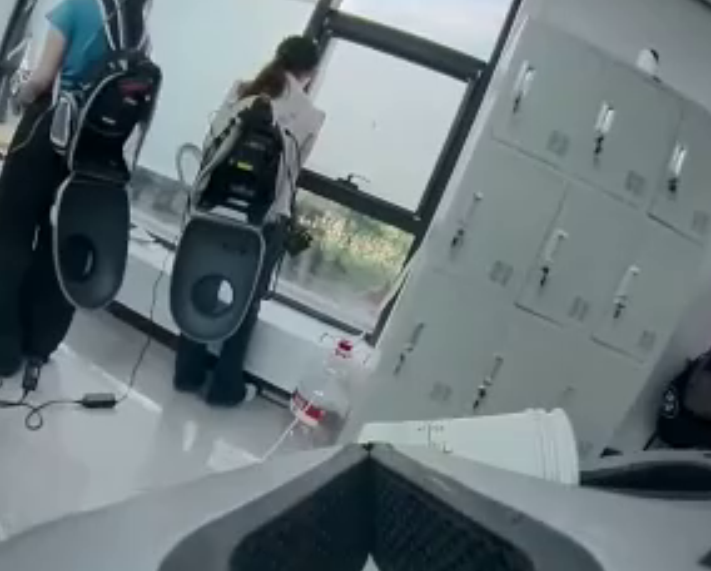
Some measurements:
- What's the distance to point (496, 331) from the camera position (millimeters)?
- 1160 millimeters
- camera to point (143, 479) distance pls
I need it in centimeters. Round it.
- 106 centimeters
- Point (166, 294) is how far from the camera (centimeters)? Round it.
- 176 centimeters
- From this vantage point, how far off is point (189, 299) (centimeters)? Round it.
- 129 centimeters
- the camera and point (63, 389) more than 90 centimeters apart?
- yes
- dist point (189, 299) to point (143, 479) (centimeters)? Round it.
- 63 centimeters
